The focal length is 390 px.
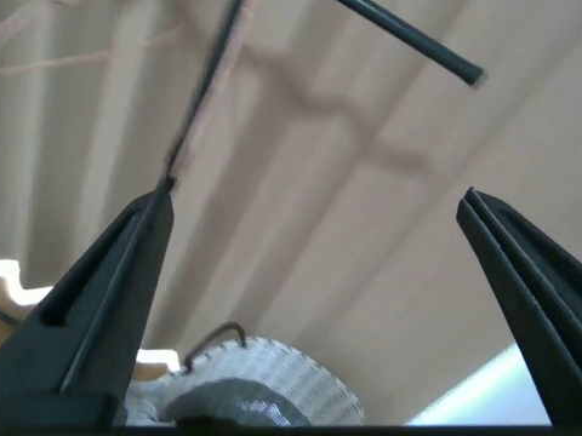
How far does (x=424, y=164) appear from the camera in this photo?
74.5 cm

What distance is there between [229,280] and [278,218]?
232 millimetres

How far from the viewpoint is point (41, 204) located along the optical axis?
0.884 metres

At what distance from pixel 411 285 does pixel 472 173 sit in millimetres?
304

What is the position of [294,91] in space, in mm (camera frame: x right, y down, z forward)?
(6, -226, 703)

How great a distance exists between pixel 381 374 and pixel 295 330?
0.297m

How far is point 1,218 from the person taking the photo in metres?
0.977

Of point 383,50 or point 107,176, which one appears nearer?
point 383,50

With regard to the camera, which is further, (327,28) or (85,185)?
(85,185)

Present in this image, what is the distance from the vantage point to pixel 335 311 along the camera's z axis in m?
1.002

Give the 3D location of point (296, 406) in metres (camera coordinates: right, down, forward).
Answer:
(0.013, 0.438, 0.908)

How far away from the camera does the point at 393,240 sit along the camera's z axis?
0.852 meters

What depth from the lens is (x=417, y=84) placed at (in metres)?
0.666

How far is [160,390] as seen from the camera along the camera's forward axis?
0.659 meters

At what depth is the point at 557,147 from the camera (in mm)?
694

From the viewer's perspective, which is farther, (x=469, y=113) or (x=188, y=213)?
(x=188, y=213)

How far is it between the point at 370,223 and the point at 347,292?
21.1 centimetres

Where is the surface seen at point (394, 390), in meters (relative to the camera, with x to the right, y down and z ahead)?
(0.279, 0.465, 1.053)

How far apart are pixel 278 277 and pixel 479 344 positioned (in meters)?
0.490

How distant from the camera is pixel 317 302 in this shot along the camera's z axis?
0.989 meters

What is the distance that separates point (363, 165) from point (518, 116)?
277mm
